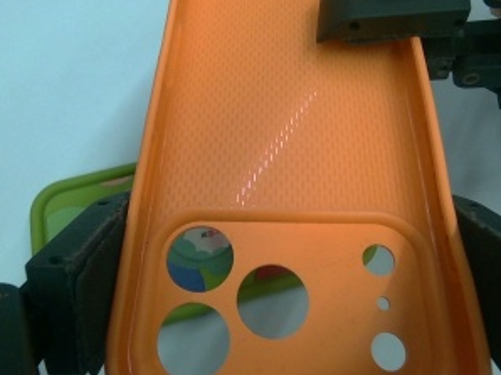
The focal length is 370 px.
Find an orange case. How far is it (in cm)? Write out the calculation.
Pixel: (291, 157)
Endpoints: (134, 187), (448, 188)
Size in pixels = sqrt((448 - 134)^2 + (188 - 187)^2) = 314 px
Real size ≈ 6.8 cm
Distance = focal length * real size / size in pixels = 370 * 6.8 / 314 = 8.0 cm
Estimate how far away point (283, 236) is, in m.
0.080
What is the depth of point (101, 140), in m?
0.193
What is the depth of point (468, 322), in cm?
6.8
